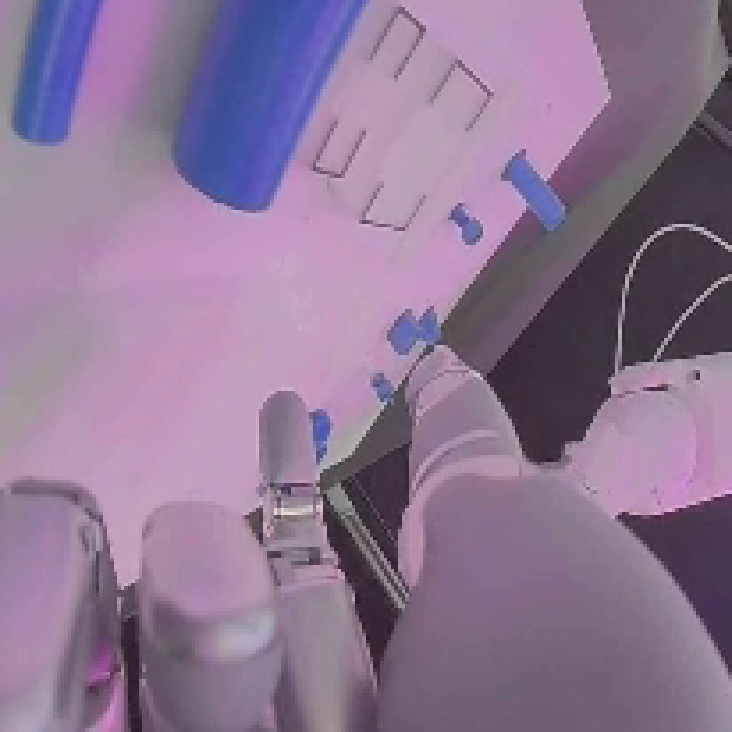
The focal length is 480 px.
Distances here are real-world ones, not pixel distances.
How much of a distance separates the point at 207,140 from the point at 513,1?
15.7cm

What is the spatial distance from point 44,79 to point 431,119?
14.5cm

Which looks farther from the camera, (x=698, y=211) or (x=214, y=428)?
(x=698, y=211)

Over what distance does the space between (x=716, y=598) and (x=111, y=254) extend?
1.291m

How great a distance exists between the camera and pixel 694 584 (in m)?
0.935

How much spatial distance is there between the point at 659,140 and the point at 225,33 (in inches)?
24.98

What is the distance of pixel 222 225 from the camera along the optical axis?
18.0 centimetres

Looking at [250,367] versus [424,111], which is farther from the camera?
[250,367]

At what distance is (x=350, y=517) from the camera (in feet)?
3.771

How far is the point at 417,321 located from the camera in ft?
1.147

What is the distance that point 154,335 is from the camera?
18.8 cm

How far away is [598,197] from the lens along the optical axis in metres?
0.544

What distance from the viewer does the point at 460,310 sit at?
478mm

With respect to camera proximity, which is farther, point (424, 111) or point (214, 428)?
point (214, 428)

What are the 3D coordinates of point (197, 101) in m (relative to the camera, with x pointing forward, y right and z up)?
(0.122, -0.045, 0.059)

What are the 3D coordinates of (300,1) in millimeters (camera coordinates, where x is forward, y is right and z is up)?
(107, -16, 71)

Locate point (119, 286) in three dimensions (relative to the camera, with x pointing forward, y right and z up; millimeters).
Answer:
(158, -85, 26)

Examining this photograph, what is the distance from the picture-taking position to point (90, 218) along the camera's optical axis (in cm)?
13.3

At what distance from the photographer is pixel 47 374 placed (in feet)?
0.502

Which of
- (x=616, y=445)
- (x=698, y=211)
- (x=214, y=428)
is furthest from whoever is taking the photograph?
(x=698, y=211)

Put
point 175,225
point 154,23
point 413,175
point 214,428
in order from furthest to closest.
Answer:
point 214,428 > point 413,175 > point 175,225 > point 154,23

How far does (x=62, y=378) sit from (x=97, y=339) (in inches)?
0.70

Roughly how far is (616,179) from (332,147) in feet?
1.664
